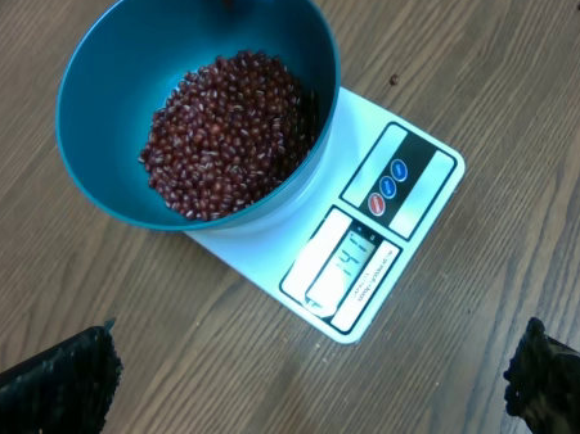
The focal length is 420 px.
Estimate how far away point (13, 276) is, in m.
0.330
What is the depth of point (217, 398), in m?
0.280
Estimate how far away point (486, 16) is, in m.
0.332
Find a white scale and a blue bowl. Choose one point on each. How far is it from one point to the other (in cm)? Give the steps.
White scale: at (324, 252), depth ≈ 27.8 cm
Blue bowl: at (161, 35), depth ≈ 28.3 cm
Offset in the image plane ≈ 18.5 cm
Depth offset = 28.3 − 27.8 = 0.5 cm
Total distance = √(offset in the image plane² + depth offset²) = √(18.5² + 0.5²) = 18.5 cm
